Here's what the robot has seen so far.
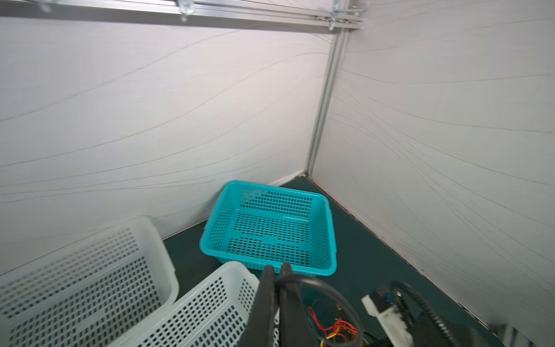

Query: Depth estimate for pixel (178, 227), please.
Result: 635 millimetres
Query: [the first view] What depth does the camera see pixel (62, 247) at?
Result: 443 millimetres
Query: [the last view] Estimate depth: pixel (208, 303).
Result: 447 millimetres
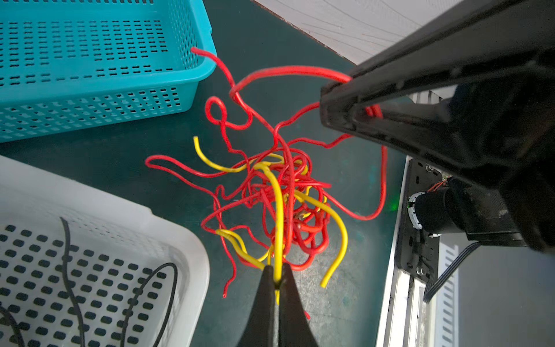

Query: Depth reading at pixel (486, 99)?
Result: 72 millimetres
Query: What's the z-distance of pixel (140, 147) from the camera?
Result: 266 millimetres
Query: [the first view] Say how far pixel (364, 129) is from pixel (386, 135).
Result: 75 millimetres
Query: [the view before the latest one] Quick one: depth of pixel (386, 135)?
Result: 624 millimetres
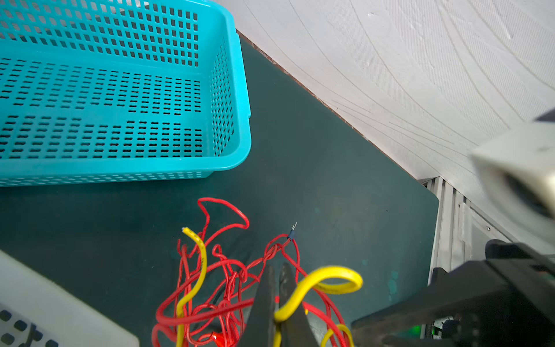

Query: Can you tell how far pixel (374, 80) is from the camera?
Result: 412 millimetres
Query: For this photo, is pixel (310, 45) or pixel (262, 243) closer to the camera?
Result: Pixel (262, 243)
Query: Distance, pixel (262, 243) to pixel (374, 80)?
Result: 382 millimetres
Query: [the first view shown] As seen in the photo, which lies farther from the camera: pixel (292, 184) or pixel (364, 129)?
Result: Pixel (292, 184)
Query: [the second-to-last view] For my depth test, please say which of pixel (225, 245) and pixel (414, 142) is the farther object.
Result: Pixel (225, 245)
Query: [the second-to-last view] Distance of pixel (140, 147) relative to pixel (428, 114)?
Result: 309 millimetres
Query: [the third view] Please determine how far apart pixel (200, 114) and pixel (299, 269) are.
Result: 273 millimetres
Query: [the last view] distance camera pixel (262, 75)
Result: 416 millimetres
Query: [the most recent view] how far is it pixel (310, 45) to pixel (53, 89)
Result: 454 millimetres
